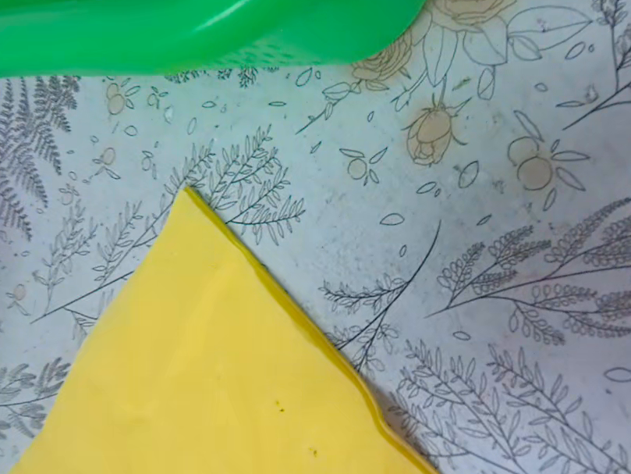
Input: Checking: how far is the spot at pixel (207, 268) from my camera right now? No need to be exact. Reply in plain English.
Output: It's 22 cm away.
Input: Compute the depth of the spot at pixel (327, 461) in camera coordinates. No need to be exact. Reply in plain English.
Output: 19 cm, roughly.
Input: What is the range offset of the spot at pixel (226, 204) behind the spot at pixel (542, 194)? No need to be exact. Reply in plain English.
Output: It's 7 cm farther away.
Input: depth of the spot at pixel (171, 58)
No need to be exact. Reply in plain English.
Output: 11 cm or so.
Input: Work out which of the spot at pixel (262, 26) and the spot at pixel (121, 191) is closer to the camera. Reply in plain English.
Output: The spot at pixel (262, 26), I think.
